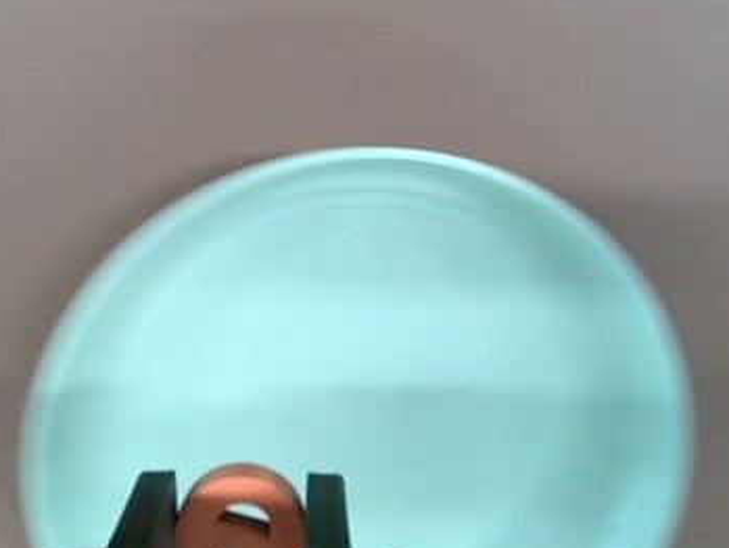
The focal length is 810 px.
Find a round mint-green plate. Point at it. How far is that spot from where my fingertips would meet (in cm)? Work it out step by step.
Where the fingertips would meet: at (244, 524), depth ~ 16.4 cm
Round mint-green plate: at (406, 321), depth ~ 25.3 cm
Ahead = object depth - fingertip depth = 25.3 - 16.4 = 8.9 cm
Right of the fingertips ~ 4.5 cm
Down from the fingertips ~ -3.1 cm
Straight-line distance = sqrt(ahead**2 + right**2 + down**2) = sqrt(8.9**2 + 4.5**2 + (-3.1)**2) = 10.4 cm
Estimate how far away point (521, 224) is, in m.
0.239
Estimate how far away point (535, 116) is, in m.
0.249
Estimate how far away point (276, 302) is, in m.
0.249
